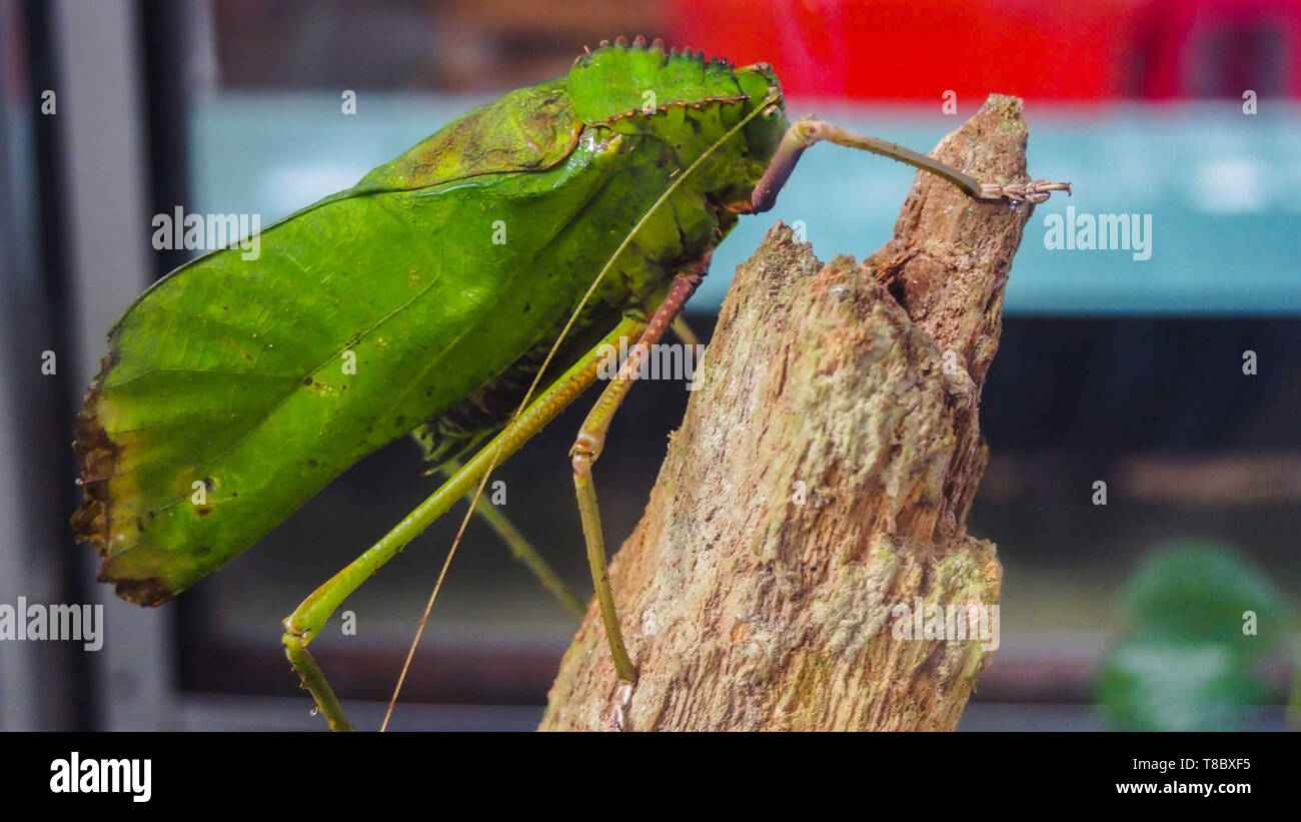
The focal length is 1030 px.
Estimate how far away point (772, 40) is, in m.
0.144
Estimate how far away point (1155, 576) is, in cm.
18.4
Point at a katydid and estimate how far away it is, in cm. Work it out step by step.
Location: (432, 318)
Endpoints: (81, 530), (784, 108)
Span in the image = √((784 - 81)² + (530 - 108)²) = 820 px
Actual span ≈ 10.0 cm
Distance from the camera = focal length × actual span / span in the image = 1030 × 10.0 / 820 = 12.6 cm
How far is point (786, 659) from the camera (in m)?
0.117
